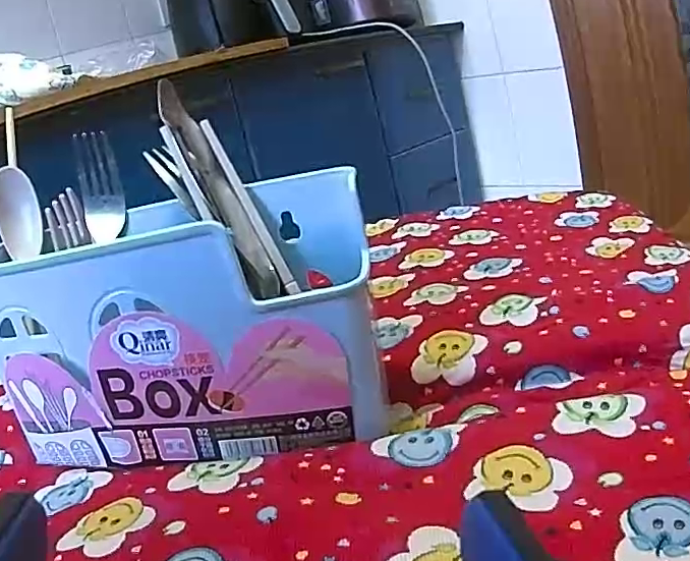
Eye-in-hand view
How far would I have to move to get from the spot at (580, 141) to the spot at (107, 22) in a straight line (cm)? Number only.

116.1

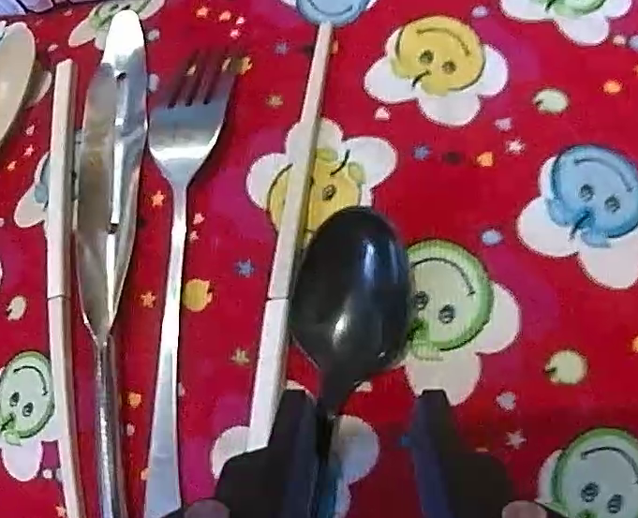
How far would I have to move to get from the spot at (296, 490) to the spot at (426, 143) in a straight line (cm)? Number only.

9.8

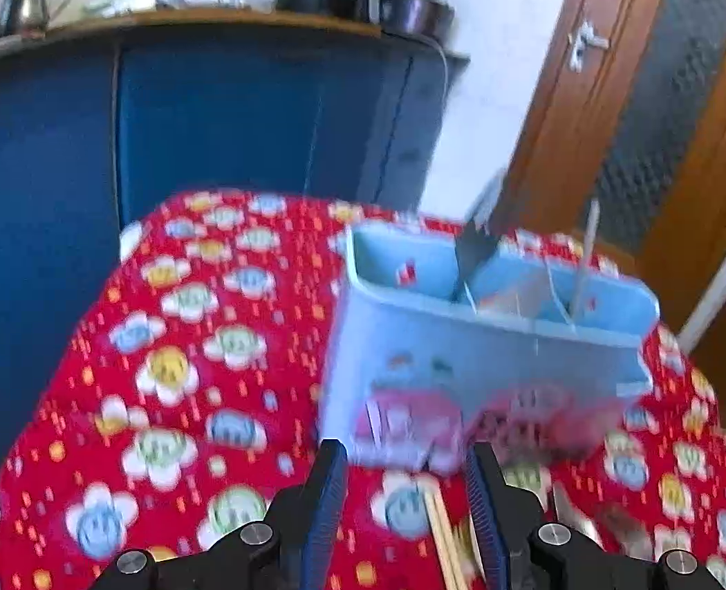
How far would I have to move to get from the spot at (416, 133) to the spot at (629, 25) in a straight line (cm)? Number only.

83.0

